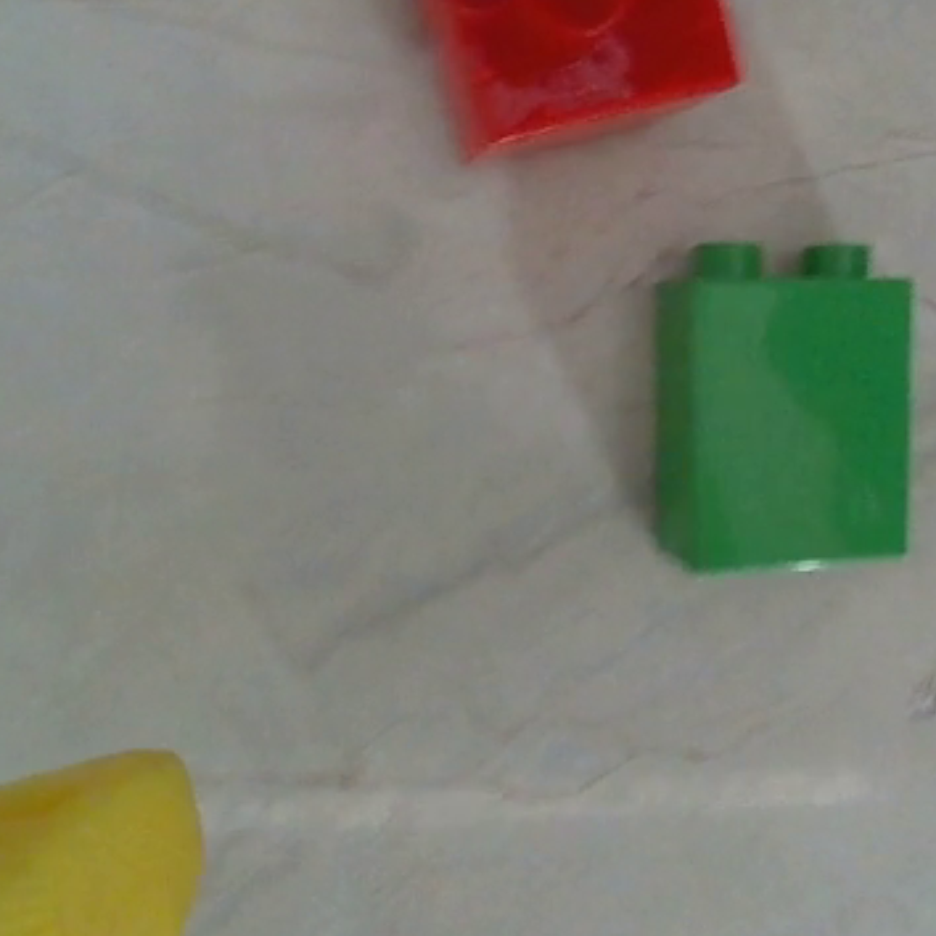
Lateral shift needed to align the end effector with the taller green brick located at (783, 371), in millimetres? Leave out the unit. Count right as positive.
20
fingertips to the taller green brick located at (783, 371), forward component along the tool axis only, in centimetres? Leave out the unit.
5.4
